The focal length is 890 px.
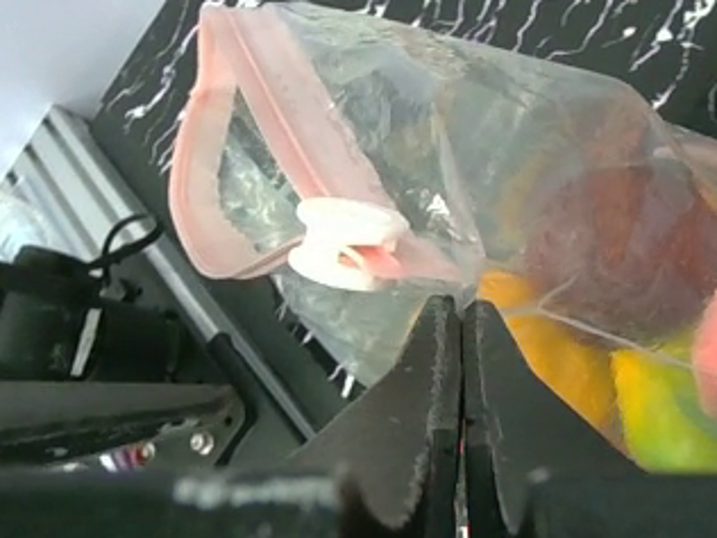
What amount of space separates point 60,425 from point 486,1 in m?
0.429

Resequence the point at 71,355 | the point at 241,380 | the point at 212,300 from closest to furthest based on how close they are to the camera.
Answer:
the point at 71,355 < the point at 241,380 < the point at 212,300

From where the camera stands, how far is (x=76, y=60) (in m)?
0.803

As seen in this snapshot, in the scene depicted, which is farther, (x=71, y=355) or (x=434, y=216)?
(x=71, y=355)

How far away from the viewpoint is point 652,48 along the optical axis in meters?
0.444

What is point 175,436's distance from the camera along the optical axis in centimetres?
58.6

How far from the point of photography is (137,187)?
0.707 meters

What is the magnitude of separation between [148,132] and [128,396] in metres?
0.570

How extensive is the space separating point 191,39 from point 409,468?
2.219 feet

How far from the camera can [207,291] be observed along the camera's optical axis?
2.045 ft

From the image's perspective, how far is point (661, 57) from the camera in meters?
0.439

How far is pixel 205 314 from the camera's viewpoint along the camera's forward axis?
1.998ft

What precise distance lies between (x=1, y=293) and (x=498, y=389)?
1.498 ft

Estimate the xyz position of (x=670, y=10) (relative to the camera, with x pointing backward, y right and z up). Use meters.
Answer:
(-0.442, 0.163, 0.136)

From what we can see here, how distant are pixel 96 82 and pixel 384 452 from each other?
0.763 meters

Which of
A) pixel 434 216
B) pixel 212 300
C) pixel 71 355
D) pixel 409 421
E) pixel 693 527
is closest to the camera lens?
pixel 693 527

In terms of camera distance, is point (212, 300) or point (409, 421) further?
point (212, 300)

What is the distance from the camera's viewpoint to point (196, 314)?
24.16 inches

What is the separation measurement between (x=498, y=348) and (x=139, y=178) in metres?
0.625

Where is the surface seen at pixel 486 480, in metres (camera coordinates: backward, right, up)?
(-0.079, 0.011, -0.018)

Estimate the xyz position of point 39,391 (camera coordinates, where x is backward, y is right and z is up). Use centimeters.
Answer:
(-17.9, -6.0, -2.3)

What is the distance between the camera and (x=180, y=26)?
0.729m

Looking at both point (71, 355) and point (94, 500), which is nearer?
point (94, 500)
